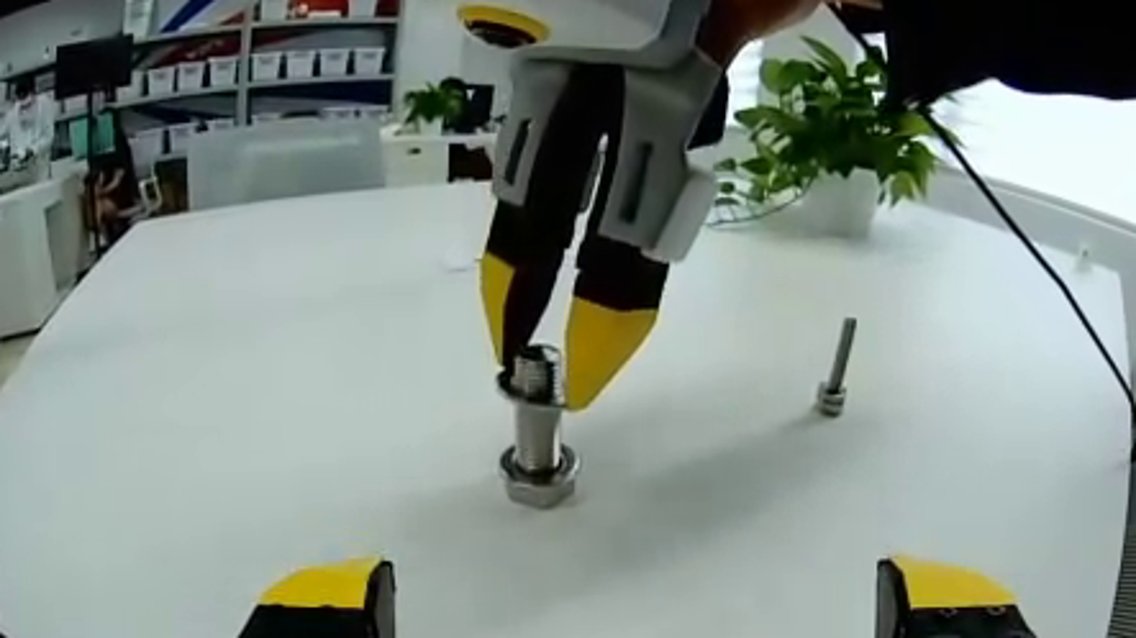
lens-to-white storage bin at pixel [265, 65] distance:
3.788 m.
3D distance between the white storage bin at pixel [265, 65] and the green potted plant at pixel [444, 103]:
2.481 m.
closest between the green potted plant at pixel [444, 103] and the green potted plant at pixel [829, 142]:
The green potted plant at pixel [829, 142].
